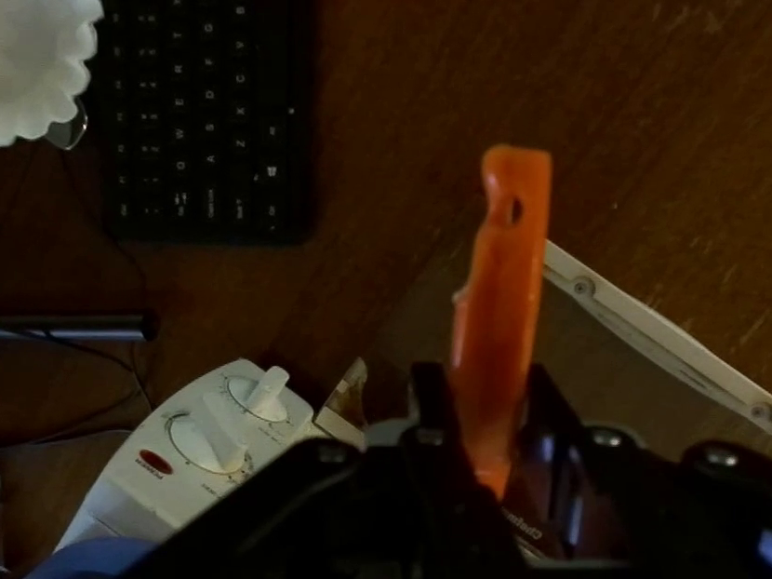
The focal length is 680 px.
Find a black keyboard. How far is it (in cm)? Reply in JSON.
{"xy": [203, 66], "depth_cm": 41.2}
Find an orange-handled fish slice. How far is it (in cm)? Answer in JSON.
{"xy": [497, 301], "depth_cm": 15.3}
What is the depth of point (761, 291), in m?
0.401
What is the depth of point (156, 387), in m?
0.488
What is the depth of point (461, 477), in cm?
10.7
